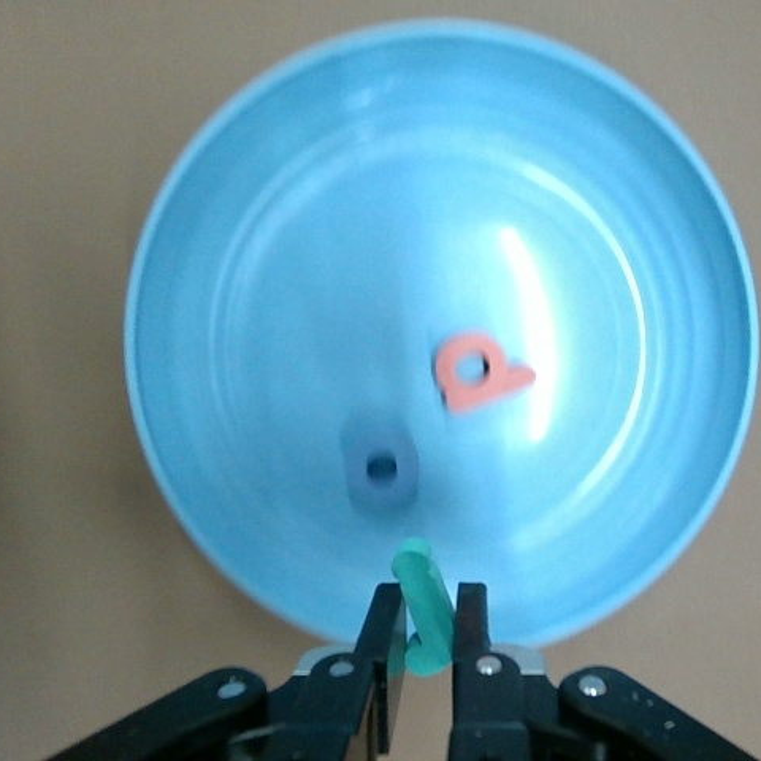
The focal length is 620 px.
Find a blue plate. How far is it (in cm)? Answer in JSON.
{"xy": [425, 191], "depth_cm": 20.5}
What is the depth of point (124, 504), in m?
0.22
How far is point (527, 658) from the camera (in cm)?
14.8
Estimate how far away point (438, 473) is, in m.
0.21
